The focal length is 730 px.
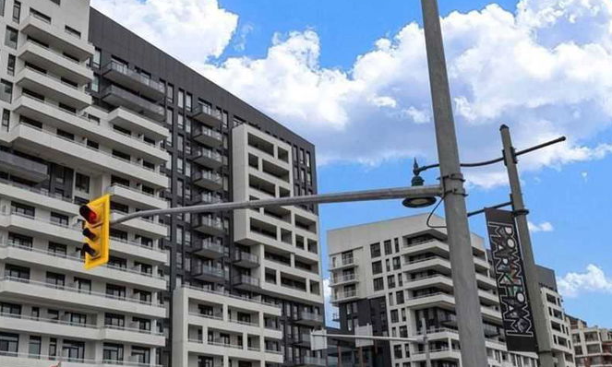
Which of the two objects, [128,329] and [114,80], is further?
[114,80]

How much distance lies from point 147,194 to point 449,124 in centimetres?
6716

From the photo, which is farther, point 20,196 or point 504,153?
point 20,196

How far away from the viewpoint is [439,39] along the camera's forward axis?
27.9ft

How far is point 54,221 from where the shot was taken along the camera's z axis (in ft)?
201

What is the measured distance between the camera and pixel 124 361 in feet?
207

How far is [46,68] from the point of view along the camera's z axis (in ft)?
216

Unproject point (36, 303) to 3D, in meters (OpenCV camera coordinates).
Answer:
(-22.37, 9.96, 58.76)

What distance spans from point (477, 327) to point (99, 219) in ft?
20.8

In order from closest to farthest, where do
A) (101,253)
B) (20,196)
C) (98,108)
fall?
(101,253)
(20,196)
(98,108)

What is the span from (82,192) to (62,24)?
52.9ft

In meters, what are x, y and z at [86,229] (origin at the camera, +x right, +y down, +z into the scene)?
(-3.57, 0.74, 11.55)

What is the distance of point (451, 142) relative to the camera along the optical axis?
8301 millimetres

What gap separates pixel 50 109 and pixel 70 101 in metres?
3.78

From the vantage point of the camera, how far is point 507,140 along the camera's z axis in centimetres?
1315

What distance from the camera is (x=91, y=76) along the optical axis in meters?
71.1

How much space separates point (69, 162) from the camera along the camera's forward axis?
215 ft

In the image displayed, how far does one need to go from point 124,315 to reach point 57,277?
7430 millimetres

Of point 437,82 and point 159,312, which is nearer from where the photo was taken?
point 437,82

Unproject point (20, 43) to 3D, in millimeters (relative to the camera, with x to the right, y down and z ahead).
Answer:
(-25759, -12599, 63691)

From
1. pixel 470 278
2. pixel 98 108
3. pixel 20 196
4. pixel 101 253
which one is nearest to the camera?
pixel 470 278

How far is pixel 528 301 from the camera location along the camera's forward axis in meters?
12.0

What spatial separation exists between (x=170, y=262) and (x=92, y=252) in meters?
67.4
